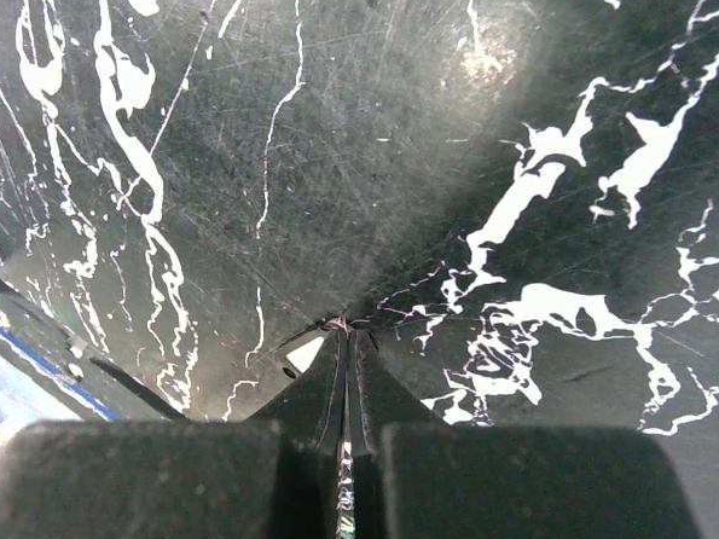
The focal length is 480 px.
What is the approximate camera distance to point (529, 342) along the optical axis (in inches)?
4.88

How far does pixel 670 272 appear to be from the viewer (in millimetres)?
97

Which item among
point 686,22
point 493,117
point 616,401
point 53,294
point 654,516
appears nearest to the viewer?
point 654,516

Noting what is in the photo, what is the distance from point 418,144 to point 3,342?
43.0 centimetres

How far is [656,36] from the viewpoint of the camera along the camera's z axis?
0.08 m

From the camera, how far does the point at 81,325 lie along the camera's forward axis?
278mm

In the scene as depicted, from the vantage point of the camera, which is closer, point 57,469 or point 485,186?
point 57,469

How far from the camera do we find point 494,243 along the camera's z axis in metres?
0.11

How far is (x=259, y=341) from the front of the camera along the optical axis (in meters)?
0.19

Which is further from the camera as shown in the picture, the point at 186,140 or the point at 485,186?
the point at 186,140

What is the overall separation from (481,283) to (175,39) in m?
0.10

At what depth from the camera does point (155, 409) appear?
1.034ft

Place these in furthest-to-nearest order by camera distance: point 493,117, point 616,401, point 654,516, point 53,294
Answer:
point 53,294
point 616,401
point 493,117
point 654,516

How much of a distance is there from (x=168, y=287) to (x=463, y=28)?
0.521 ft

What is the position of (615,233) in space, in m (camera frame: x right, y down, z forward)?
(0.053, -0.007, 0.098)

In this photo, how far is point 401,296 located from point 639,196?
66mm

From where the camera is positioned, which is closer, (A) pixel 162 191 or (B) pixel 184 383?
(A) pixel 162 191

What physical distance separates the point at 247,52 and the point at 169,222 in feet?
0.26

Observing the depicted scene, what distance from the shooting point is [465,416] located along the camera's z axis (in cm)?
15.4

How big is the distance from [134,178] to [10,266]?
176mm

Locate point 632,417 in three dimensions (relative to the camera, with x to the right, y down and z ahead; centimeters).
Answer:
(7.0, 3.8, 12.1)

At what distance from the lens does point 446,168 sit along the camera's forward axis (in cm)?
10.8

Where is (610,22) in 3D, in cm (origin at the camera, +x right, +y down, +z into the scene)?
(4.2, -4.1, 7.9)
